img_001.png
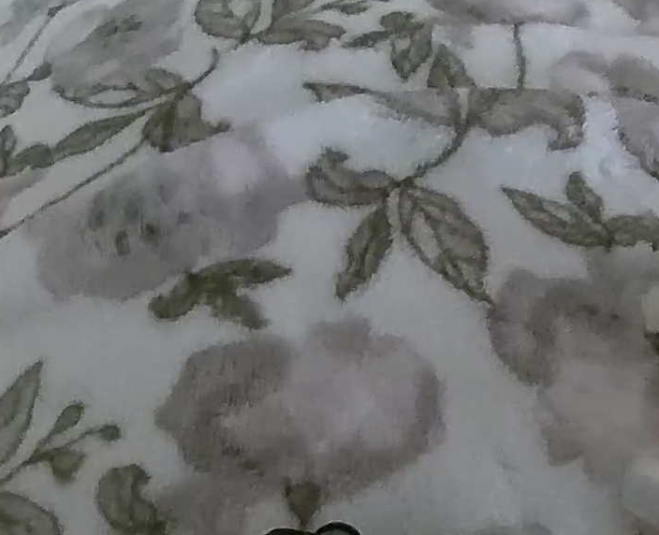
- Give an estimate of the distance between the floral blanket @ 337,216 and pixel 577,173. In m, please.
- Around 0.074m.
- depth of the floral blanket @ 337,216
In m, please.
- Around 0.162m.
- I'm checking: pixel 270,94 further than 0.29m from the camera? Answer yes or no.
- No.
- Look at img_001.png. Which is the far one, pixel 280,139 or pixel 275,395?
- Pixel 280,139.
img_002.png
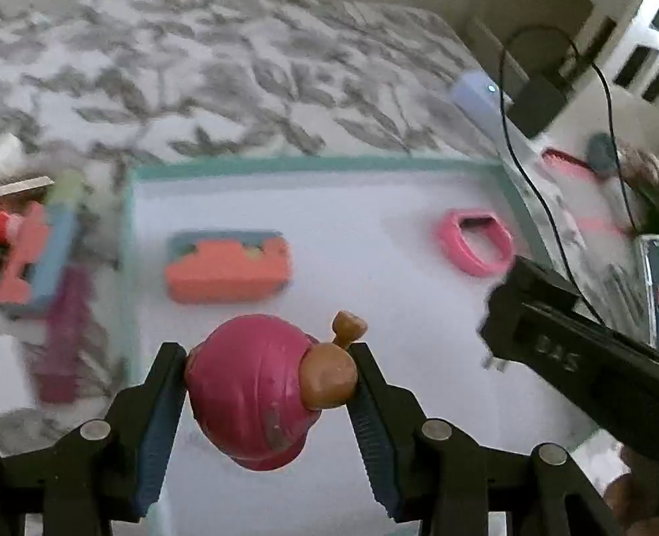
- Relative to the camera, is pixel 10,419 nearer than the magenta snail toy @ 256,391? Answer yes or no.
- No.
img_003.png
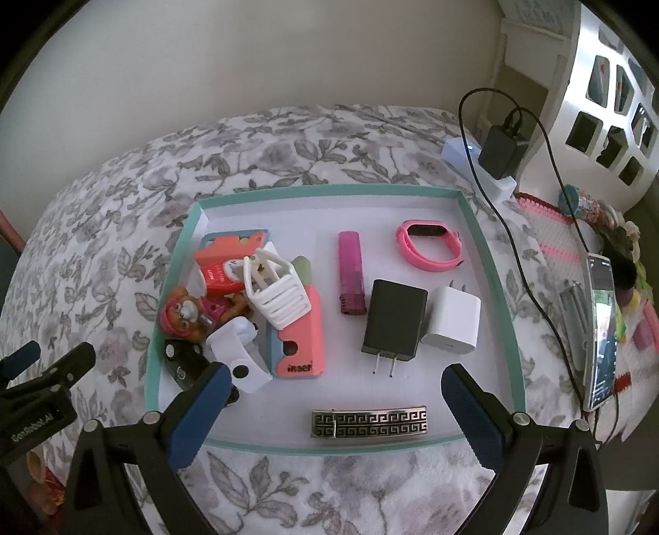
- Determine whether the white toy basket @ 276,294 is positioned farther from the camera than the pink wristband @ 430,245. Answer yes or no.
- No.
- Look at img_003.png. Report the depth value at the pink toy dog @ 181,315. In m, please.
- Around 0.173m.
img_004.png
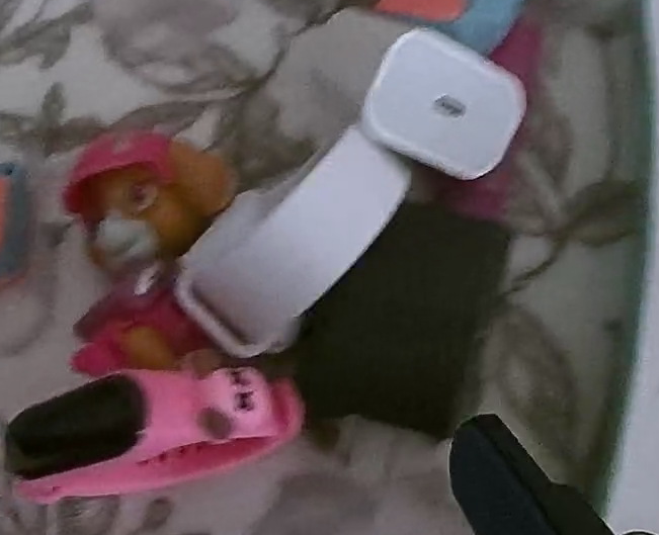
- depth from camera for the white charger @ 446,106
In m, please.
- Around 0.145m.
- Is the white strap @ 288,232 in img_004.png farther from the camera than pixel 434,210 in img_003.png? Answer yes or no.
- No.
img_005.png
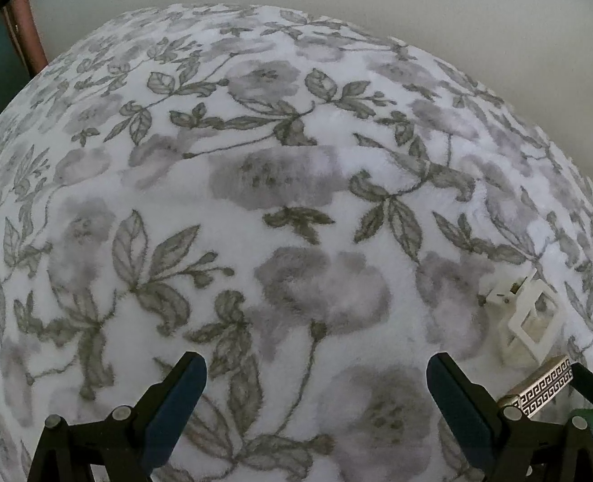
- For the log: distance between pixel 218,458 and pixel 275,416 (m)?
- Around 0.038m.
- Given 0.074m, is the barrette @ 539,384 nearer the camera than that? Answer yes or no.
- No.
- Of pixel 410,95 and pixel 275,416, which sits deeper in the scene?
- Pixel 410,95.
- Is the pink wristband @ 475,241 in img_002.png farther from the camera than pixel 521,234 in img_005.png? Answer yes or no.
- Yes.
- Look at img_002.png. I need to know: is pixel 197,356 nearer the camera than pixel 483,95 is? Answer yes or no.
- Yes.
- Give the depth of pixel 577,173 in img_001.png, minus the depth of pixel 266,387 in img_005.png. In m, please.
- 0.051m.
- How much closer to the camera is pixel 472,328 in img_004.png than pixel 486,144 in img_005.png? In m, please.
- 0.059m.
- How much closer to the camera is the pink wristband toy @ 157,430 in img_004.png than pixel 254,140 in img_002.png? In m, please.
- 0.182m.
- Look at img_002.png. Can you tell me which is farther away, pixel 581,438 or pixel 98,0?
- Pixel 98,0.
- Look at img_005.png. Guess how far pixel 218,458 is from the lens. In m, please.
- Around 0.099m.
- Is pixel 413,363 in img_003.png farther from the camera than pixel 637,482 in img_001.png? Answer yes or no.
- Yes.
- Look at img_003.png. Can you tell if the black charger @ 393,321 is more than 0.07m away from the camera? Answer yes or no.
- Yes.
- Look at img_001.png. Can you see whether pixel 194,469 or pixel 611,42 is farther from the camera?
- Pixel 611,42.
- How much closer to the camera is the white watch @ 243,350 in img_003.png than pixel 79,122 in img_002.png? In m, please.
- 0.118m.
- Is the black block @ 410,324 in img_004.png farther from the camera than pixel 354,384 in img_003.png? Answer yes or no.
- No.
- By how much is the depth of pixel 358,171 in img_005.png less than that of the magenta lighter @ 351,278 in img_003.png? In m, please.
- 0.049m.
